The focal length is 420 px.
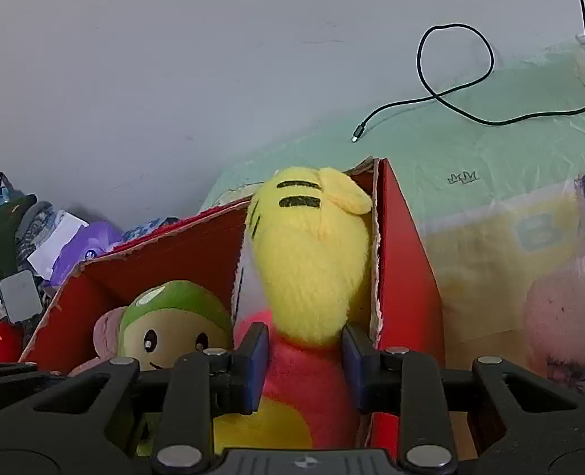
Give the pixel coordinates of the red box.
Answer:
(405, 270)

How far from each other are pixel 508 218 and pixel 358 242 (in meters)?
0.22

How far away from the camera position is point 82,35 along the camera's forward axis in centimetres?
59.5

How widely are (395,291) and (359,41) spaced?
469 mm

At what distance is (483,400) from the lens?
7.6 cm

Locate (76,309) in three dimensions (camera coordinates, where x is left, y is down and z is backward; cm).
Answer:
(19.2, 6.5, -34.0)

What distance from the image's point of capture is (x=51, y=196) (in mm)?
852

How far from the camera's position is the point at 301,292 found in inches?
5.23

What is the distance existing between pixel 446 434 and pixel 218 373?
57 mm

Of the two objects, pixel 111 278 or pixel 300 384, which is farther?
pixel 111 278

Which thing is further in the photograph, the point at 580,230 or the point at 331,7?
the point at 331,7

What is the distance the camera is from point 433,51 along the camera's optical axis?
1.732 ft

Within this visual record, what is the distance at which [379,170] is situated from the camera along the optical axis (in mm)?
229

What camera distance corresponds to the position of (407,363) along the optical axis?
0.09 m

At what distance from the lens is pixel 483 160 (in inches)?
15.50

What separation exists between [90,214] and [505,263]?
839 mm

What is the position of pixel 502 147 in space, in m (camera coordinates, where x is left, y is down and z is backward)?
(-0.216, -0.092, -0.394)

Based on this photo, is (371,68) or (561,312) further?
(371,68)

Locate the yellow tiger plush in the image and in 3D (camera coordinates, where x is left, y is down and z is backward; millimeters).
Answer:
(309, 270), at (-5, 10, -135)

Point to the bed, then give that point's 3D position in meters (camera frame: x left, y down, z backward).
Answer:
(508,143), at (-0.224, -0.097, -0.393)
